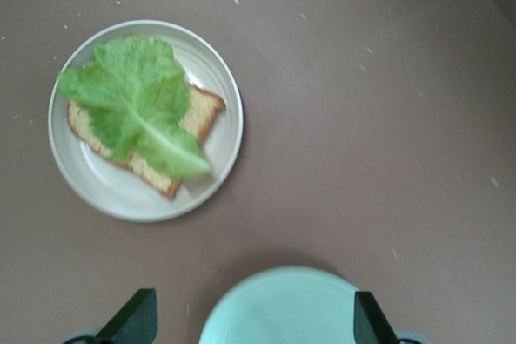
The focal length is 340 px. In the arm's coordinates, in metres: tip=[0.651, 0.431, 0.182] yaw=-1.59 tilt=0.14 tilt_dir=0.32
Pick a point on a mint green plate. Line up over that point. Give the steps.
Mint green plate: pixel (279, 328)
Where the gripper would land: (277, 236)
Error right in the picture ≈ 0.002 m
Error up in the picture ≈ -0.094 m
Picture right, in the arm's axes = (cos(yaw), sin(yaw)) = (cos(-1.59), sin(-1.59)) = (-0.019, -1.000)
Picture up, in the arm's axes = (-sin(yaw), cos(yaw)) = (1.000, -0.019)
Move = error right · picture right + error up · picture up = 0.002 · (-0.019, -1.000) + (-0.094) · (1.000, -0.019) = (-0.094, 0.000) m
Target = tip + move = (0.651, 0.431) + (-0.094, 0.000) = (0.557, 0.431) m
Length of the move = √((-0.094)² + 0.000²) = 0.094 m
Already lined up (within 0.02 m)? 0.094 ≥ 0.02, so no
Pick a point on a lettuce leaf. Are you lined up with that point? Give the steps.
Lettuce leaf: pixel (132, 91)
Where the gripper would land: (277, 236)
Error right in the picture ≈ -0.132 m
Error up in the picture ≈ 0.143 m
Picture right, in the arm's axes = (cos(yaw), sin(yaw)) = (cos(-1.59), sin(-1.59)) = (-0.019, -1.000)
Picture up, in the arm's axes = (-sin(yaw), cos(yaw)) = (1.000, -0.019)
Move = error right · picture right + error up · picture up = -0.132 · (-0.019, -1.000) + 0.143 · (1.000, -0.019) = (0.146, 0.129) m
Target = tip + move = (0.651, 0.431) + (0.146, 0.129) = (0.797, 0.560) m
Length of the move = √(0.146² + 0.129²) = 0.195 m
Lined up (within 0.02 m)? 0.195 ≥ 0.02, so no
